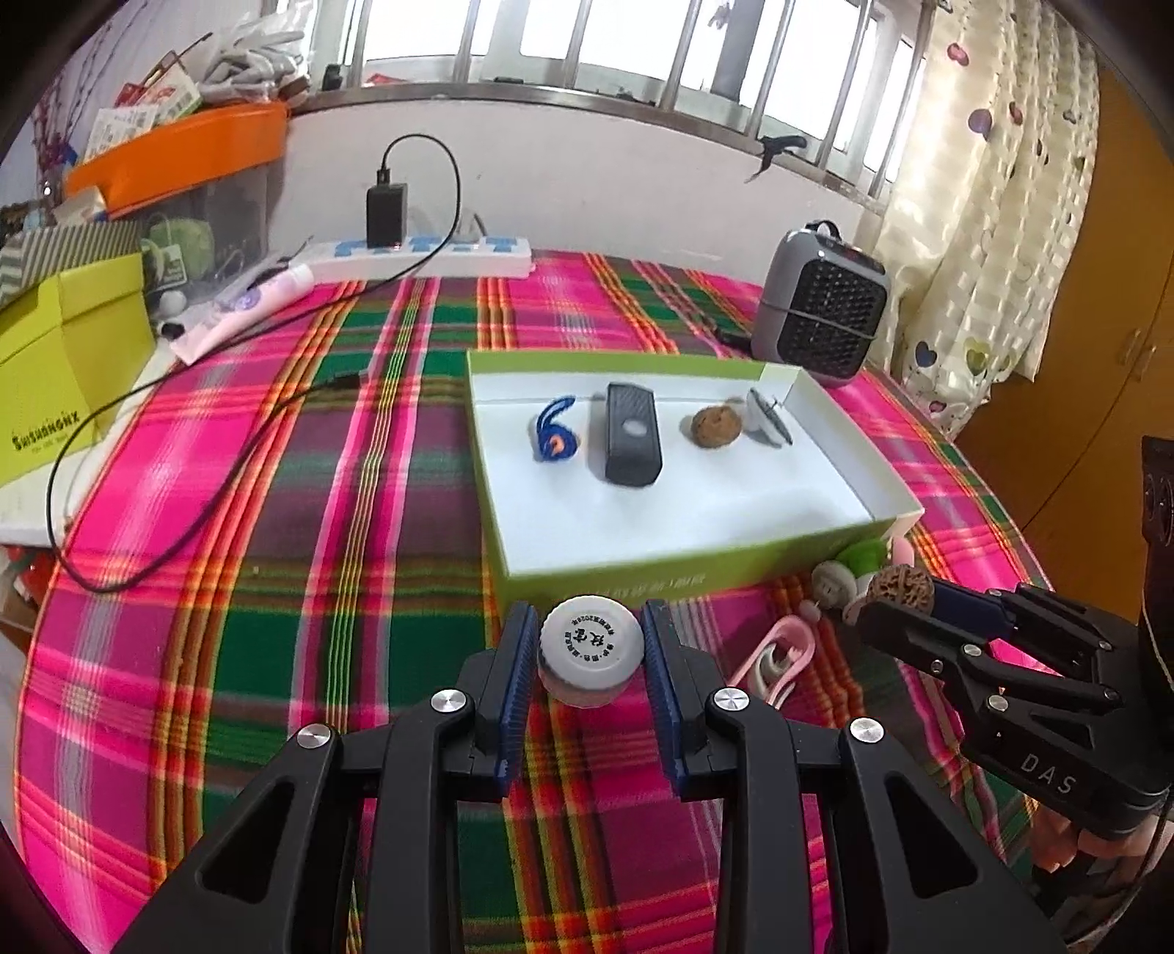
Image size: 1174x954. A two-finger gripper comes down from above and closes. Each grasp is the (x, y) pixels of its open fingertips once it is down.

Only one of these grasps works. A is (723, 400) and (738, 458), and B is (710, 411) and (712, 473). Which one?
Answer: B

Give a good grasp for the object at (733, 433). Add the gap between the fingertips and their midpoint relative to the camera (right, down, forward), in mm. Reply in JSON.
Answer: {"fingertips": [[668, 411], [754, 465]], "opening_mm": 63, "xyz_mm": [75, -37, 265]}

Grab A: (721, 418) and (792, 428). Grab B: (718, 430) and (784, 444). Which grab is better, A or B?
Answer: A

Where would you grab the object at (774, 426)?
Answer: [[721, 420], [806, 448]]

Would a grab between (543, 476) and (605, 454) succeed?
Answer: No

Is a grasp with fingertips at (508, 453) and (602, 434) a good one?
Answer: No

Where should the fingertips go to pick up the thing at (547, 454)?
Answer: [[542, 469], [570, 421]]

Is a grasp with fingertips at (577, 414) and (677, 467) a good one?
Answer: Yes

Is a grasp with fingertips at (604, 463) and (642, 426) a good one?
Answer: No

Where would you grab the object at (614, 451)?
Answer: [[585, 436], [663, 451]]

